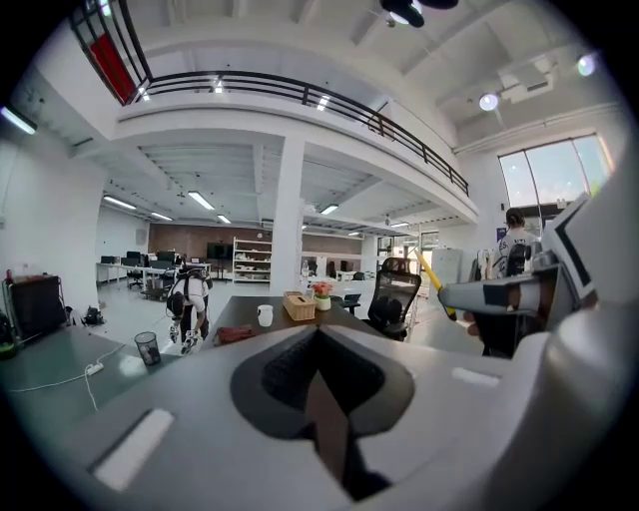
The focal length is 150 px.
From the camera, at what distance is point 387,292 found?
4.369 ft

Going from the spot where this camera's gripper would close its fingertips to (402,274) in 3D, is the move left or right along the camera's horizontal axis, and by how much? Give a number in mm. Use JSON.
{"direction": "right", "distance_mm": 780}

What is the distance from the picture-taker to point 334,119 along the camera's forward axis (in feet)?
4.321

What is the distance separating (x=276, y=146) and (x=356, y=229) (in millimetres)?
1485

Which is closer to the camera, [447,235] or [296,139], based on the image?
[296,139]

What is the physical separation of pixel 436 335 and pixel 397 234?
5.592 feet

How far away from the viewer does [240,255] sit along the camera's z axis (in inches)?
188.59

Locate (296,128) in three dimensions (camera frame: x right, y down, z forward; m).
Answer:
(-0.203, -1.315, 1.272)

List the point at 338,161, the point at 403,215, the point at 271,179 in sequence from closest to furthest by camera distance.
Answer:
1. the point at 338,161
2. the point at 271,179
3. the point at 403,215

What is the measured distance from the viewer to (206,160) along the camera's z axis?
5.959 ft

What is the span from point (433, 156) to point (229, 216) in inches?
231.75

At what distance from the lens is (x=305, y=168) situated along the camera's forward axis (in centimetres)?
222.4

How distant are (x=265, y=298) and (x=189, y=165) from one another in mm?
2648

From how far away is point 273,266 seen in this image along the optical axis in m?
1.296

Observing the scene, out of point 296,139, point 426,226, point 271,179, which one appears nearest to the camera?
point 296,139

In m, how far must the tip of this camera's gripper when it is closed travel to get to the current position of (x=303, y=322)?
0.718

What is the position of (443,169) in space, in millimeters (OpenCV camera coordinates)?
(3068, -2078, 2666)

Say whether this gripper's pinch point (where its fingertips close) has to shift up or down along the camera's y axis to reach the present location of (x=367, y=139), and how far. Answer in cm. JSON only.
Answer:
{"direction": "up", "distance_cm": 144.7}

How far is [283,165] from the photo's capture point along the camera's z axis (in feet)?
4.149

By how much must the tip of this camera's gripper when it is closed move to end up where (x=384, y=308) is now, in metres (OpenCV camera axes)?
(0.646, 0.454, 1.199)

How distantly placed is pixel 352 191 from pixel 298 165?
5.961 ft

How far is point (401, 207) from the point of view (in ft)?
11.741

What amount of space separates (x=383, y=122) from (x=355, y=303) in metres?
3.012

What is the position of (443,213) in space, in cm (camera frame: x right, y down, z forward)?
(374.2, -124.6, 353.9)

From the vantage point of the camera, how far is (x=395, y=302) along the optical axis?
1226 mm

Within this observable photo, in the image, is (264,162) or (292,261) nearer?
(292,261)

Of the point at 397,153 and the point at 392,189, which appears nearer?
the point at 397,153
